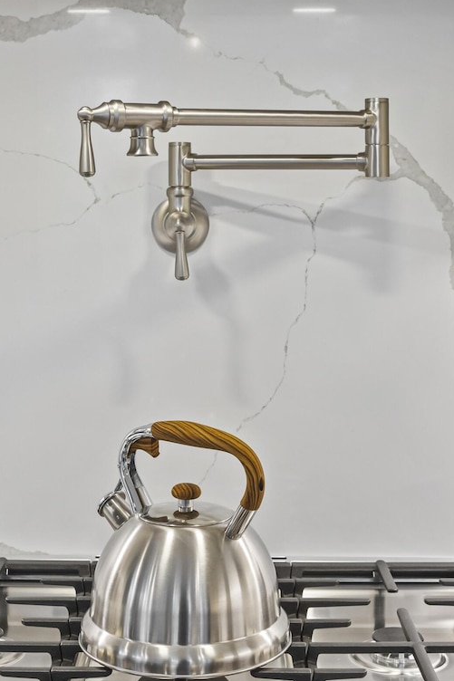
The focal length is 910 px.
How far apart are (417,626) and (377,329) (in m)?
0.41

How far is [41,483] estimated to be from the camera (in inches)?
52.9

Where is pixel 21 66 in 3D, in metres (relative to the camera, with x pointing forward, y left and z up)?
(1.29, 0.29, 0.38)

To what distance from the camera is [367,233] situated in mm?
1304

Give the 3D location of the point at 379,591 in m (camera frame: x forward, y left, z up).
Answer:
(1.22, -0.20, -0.34)

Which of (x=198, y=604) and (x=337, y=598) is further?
(x=337, y=598)

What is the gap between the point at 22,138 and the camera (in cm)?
130

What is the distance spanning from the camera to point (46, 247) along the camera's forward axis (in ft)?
4.31

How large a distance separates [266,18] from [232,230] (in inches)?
11.6

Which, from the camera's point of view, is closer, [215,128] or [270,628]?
[270,628]

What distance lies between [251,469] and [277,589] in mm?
167

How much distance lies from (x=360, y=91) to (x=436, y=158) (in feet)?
0.47

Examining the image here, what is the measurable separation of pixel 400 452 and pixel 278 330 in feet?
0.83

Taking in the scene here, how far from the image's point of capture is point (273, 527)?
1.34 m

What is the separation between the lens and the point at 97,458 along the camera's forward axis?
134 centimetres

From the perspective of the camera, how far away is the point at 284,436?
133cm

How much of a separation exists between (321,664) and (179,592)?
27cm

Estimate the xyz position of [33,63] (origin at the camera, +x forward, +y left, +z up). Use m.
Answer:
(1.29, 0.27, 0.39)

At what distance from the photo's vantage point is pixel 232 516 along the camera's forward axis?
0.98 m

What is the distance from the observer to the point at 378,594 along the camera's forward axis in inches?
47.8

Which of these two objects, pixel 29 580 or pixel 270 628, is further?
pixel 29 580
